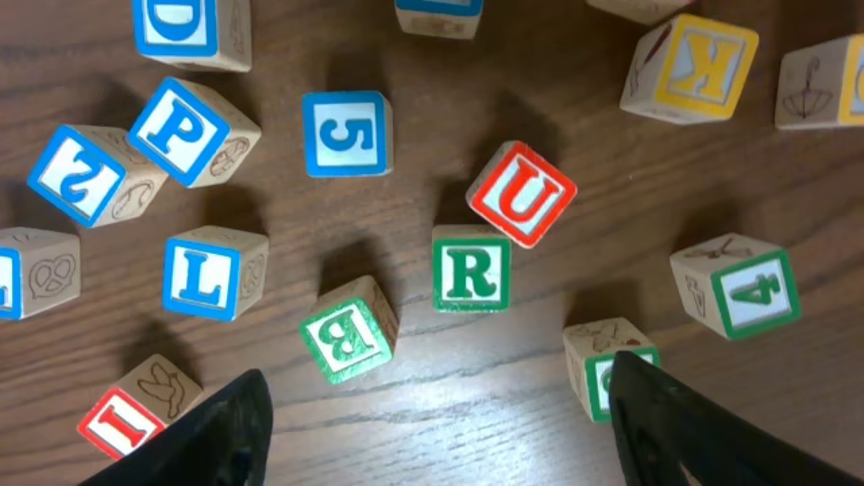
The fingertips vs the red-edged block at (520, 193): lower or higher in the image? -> The fingertips are lower in the image.
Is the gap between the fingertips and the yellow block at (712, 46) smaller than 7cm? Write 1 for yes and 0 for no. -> 0
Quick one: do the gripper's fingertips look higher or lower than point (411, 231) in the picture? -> In the picture, the gripper's fingertips appear lower than point (411, 231).
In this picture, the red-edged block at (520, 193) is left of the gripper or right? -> Easy: right.
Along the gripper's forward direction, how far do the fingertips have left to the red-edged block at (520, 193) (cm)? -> That'd be 8.4cm.
